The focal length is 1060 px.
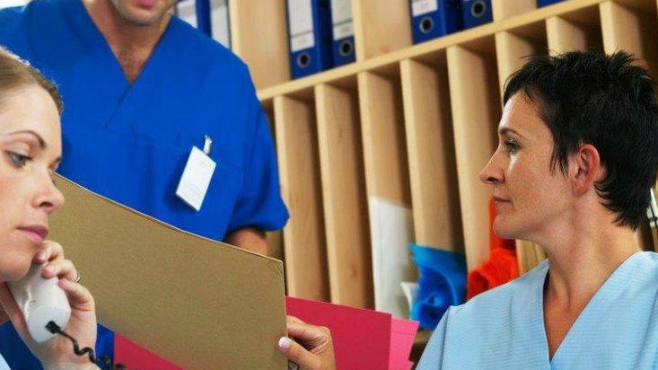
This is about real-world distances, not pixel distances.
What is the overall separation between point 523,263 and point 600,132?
74 cm

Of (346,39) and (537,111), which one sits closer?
(537,111)

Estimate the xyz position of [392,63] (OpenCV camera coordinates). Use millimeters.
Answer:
(154, -295, 2576)

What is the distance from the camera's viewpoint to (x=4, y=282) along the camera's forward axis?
50.3 inches

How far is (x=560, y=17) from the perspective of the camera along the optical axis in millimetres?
2301

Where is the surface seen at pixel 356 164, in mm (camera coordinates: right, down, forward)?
(73, -53, 2808)

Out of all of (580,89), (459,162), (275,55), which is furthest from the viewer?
(275,55)

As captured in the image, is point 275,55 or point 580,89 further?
point 275,55

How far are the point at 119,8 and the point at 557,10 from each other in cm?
94

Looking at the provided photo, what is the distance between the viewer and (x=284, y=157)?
2803 millimetres

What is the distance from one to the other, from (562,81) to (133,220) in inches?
29.0

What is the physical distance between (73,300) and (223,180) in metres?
0.74

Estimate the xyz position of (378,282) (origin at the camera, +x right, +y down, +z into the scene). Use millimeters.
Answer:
(118, 233, 2544)

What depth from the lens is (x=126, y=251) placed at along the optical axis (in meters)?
1.25

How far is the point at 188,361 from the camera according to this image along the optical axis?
1.35 m

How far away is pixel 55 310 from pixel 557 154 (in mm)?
781

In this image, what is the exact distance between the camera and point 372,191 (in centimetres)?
259

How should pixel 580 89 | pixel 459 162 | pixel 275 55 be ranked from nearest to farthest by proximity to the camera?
pixel 580 89 → pixel 459 162 → pixel 275 55

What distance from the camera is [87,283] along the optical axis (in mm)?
1338

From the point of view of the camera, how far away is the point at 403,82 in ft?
8.36

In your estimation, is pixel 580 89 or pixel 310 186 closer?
pixel 580 89

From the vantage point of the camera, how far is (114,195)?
182 cm

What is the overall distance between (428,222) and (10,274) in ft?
5.02
